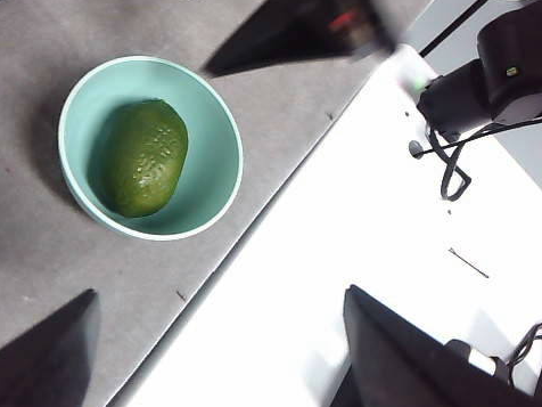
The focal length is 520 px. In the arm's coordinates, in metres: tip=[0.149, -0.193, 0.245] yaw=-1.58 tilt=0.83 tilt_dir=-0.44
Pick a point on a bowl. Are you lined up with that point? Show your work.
Bowl: pixel (227, 148)
Spot straight below the gripper: (69, 353)
Offset right in the image ≈ 0.083 m
Offset up in the image ≈ 0.132 m
Image right, in the arm's axes = (cos(yaw), sin(yaw)) = (cos(-1.58), sin(-1.58)) = (-0.009, -1.000)
Image up, in the arm's axes = (-sin(yaw), cos(yaw)) = (1.000, -0.009)
Move = offset right × image right + offset up × image up = 0.083 × (-0.009, -1.000) + 0.132 × (1.000, -0.009) = (0.131, -0.084) m
Goal = tip + move = (0.149, -0.193) + (0.131, -0.084) = (0.280, -0.277) m
Length of the move = √(0.131² + (-0.084)²) = 0.156 m
Lined up (within 0.02 m)? 0.156 ≥ 0.02, so no
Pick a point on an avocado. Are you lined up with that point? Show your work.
Avocado: pixel (145, 155)
Spot straight below the gripper: (69, 353)
Offset right in the image ≈ 0.024 m
Offset up in the image ≈ 0.113 m
Image right, in the arm's axes = (cos(yaw), sin(yaw)) = (cos(-1.58), sin(-1.58)) = (-0.009, -1.000)
Image up, in the arm's axes = (-sin(yaw), cos(yaw)) = (1.000, -0.009)
Move = offset right × image right + offset up × image up = 0.024 × (-0.009, -1.000) + 0.113 × (1.000, -0.009) = (0.113, -0.025) m
Goal = tip + move = (0.149, -0.193) + (0.113, -0.025) = (0.262, -0.218) m
Length of the move = √(0.113² + (-0.025)²) = 0.116 m
Lined up (within 0.02 m)? 0.116 ≥ 0.02, so no
